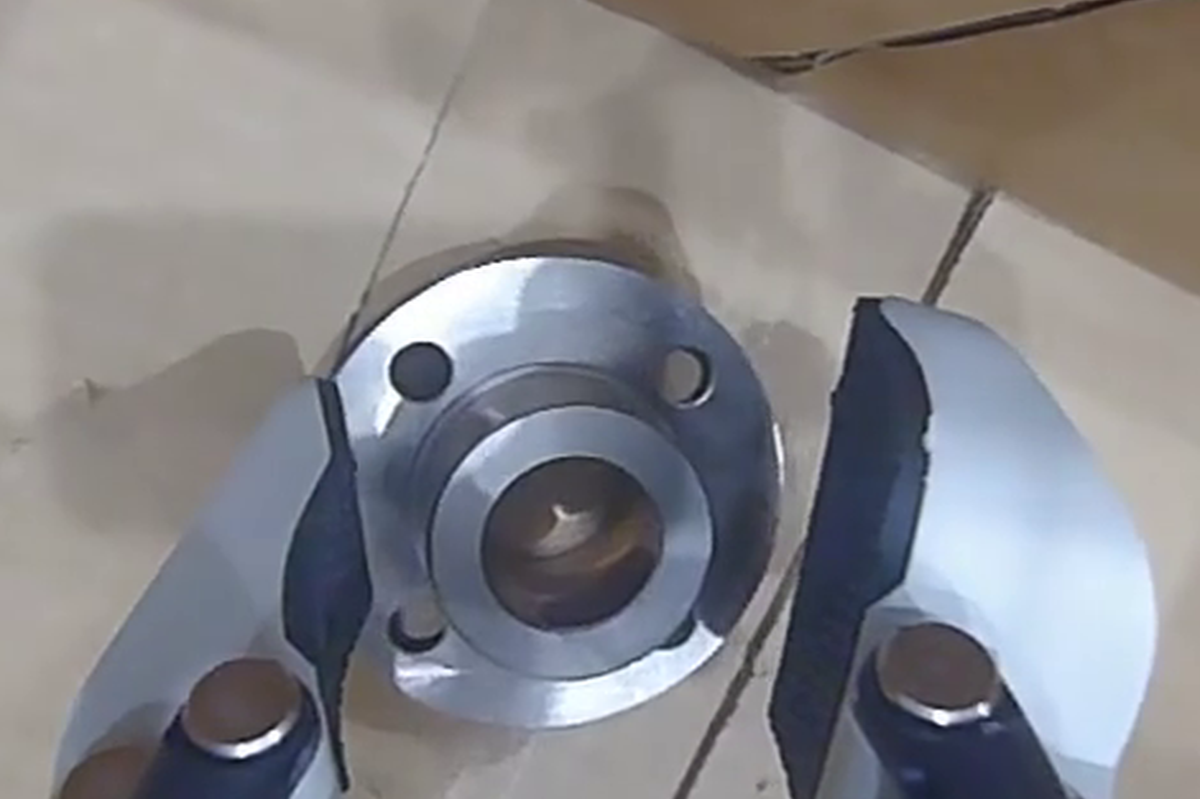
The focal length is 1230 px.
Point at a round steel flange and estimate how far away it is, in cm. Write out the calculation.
Position in the image: (562, 442)
Edge pixels: (533, 253), (603, 715)
Apparent span = √((603 − 533)² + (715 − 253)²) = 467 px
Physical span ≈ 5.3 cm
Depth = focal length × physical span ÷ apparent span = 1230 × 5.3 ÷ 467 = 14.0 cm
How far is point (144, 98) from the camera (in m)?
0.127
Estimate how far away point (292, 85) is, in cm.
12.9
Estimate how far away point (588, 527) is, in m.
0.135
